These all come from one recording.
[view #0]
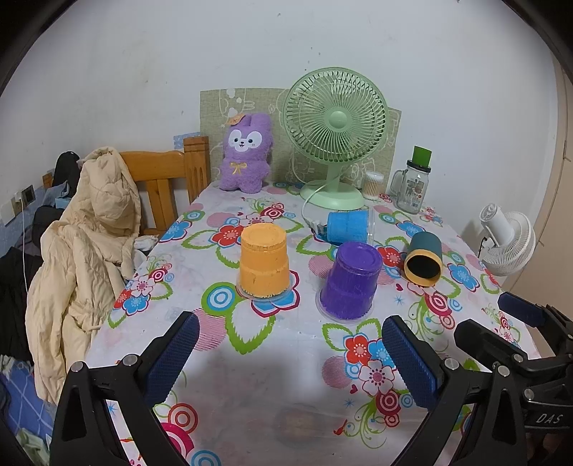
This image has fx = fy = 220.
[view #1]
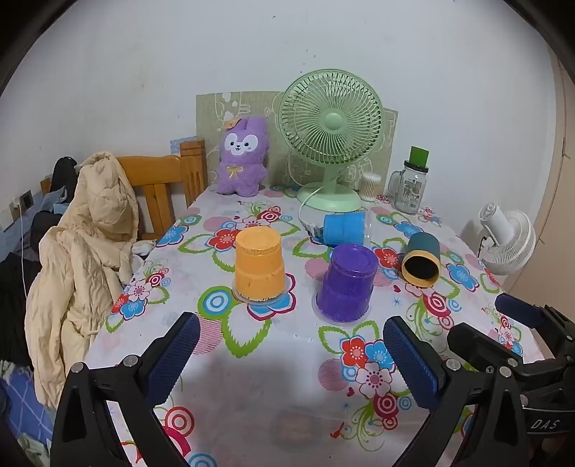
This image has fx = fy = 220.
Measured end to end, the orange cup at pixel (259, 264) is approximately 3.7 inches.
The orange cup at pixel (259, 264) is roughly 2.3 inches across.
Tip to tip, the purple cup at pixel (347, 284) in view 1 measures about 3.7 inches.
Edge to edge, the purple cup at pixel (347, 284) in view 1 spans 2.3 inches.
